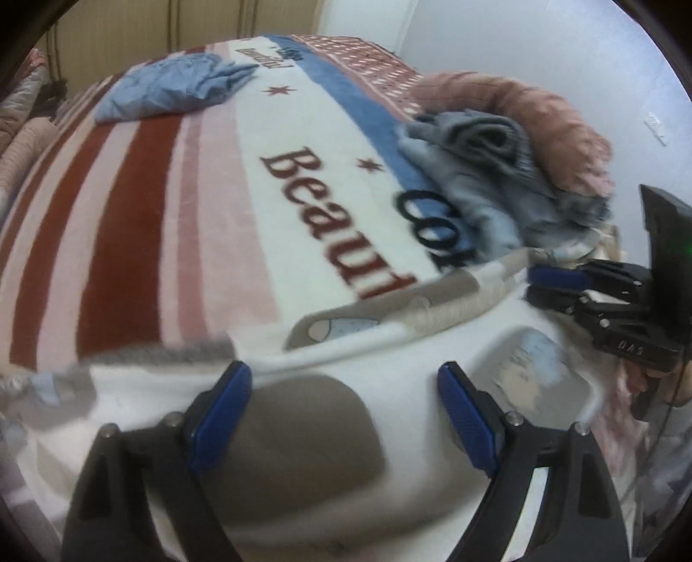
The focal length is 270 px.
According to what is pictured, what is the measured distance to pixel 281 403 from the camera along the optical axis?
107 millimetres

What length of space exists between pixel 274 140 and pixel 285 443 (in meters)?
0.263

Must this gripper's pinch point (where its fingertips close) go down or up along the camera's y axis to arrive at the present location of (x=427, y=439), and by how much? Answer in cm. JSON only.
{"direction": "down", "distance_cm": 3.3}

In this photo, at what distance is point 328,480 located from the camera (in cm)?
9.0

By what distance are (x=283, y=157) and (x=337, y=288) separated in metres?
0.144

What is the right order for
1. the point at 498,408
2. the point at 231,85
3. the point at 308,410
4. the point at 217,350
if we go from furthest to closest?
the point at 231,85, the point at 217,350, the point at 308,410, the point at 498,408

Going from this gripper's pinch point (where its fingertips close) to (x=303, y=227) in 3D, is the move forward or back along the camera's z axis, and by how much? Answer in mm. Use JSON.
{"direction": "forward", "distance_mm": 55}

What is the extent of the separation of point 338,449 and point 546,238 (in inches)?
10.30

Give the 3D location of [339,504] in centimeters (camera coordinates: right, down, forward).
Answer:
(-0.2, 9.1, 8.6)

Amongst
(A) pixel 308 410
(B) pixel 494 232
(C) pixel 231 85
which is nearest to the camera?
(A) pixel 308 410

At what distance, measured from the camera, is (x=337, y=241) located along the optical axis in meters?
0.185

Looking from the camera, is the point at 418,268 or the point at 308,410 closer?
the point at 308,410

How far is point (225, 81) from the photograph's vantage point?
0.251m

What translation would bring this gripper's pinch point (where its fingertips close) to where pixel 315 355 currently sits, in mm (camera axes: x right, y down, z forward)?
(-14, -4, -6)

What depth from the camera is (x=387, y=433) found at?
0.105 m

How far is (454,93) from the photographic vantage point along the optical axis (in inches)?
7.35

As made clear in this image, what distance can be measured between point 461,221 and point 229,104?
0.326 m

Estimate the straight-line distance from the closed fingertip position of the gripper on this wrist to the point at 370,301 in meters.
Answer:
0.036

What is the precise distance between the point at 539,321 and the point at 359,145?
0.238m

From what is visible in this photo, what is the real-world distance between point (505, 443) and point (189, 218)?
225 millimetres

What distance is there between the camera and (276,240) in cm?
17.6

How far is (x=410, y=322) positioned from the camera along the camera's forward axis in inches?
5.35

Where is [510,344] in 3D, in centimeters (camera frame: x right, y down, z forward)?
(10.0, 3.2, 13.6)

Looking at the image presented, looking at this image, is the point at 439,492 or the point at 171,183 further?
the point at 171,183

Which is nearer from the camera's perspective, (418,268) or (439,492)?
(439,492)

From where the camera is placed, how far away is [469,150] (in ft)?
0.618

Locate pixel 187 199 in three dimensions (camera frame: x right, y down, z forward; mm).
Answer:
(-129, -76, 180)
